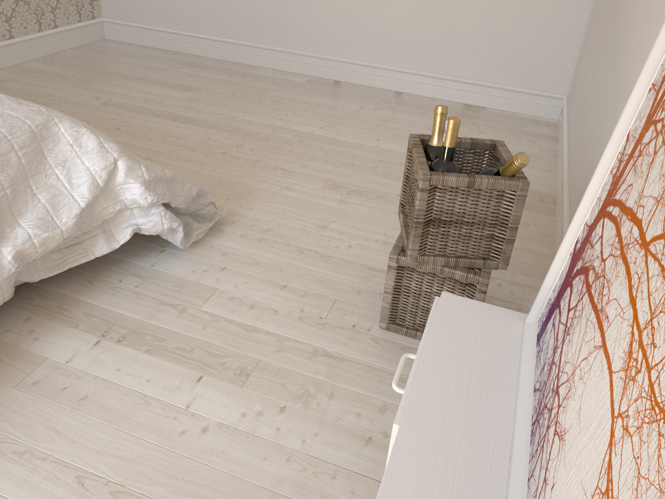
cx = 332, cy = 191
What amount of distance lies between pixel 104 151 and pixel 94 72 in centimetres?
218

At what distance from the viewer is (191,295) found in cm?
178

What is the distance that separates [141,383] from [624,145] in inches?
48.6

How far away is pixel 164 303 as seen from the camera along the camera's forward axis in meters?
1.74

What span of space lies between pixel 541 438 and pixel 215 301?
3.94 ft

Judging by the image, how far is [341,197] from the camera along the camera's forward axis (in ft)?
7.89

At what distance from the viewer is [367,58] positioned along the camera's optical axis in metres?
3.73

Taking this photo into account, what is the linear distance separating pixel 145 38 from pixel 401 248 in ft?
10.9

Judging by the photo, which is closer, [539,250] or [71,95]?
[539,250]

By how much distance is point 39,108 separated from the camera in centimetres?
170

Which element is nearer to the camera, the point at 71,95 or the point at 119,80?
the point at 71,95

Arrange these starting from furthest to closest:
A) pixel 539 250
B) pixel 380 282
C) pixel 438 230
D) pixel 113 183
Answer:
pixel 539 250, pixel 380 282, pixel 113 183, pixel 438 230

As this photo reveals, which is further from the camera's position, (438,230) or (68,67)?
(68,67)

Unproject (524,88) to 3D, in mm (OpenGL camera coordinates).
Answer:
(1159, 622, -3459)

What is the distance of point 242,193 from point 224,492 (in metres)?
1.32

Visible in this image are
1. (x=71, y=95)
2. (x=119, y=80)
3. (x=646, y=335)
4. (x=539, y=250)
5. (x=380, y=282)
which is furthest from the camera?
(x=119, y=80)

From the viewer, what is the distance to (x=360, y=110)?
3374 mm

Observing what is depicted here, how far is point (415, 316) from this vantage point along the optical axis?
1654mm

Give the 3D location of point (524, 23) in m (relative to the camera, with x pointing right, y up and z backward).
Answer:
(1.11, 0.97, -3.32)

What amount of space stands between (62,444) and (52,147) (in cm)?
82

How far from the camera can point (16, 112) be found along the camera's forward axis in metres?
1.64

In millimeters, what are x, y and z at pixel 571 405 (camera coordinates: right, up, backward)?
(276, -247, -662)

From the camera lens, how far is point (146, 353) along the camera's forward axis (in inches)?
61.1
